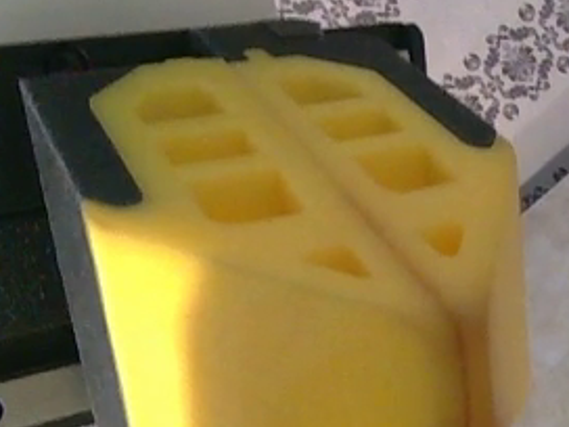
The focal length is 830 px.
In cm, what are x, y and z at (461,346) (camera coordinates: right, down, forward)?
(1.5, 1.2, 7.0)

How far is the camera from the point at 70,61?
131 mm

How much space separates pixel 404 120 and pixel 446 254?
0.090 feet

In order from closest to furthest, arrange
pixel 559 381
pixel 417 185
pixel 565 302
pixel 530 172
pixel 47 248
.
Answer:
pixel 417 185, pixel 47 248, pixel 559 381, pixel 565 302, pixel 530 172

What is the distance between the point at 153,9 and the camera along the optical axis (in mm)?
144

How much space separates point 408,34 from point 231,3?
36 millimetres

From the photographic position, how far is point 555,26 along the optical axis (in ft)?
2.23

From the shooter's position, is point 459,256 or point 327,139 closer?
point 459,256

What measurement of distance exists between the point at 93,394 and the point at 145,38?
0.06 meters

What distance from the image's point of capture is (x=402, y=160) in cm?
9.7

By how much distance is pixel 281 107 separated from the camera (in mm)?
106

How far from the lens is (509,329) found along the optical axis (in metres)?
0.08

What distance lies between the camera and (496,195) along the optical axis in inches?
3.49

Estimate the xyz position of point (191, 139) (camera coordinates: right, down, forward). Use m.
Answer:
(-0.010, -0.008, 0.098)

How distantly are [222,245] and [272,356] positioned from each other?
0.45 inches

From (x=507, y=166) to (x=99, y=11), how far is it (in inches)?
3.05

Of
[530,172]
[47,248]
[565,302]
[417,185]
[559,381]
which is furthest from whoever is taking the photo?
[530,172]

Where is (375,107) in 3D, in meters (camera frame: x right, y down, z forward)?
(0.012, -0.013, 0.107)

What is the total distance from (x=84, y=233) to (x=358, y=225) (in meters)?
0.03

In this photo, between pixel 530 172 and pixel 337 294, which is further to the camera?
pixel 530 172

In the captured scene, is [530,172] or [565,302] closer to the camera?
[565,302]

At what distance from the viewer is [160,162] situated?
0.09 metres

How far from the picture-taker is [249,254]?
0.253 feet
